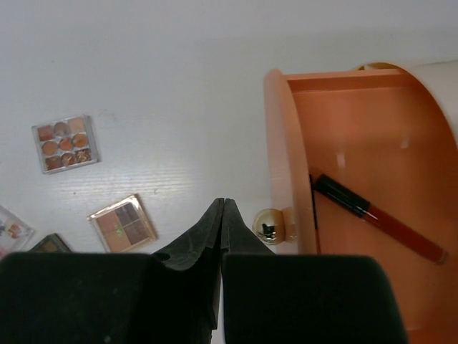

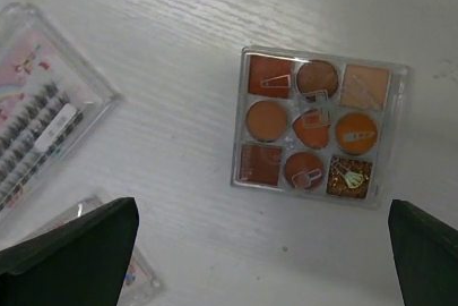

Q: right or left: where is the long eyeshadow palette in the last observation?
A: right
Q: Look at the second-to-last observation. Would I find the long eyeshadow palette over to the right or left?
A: left
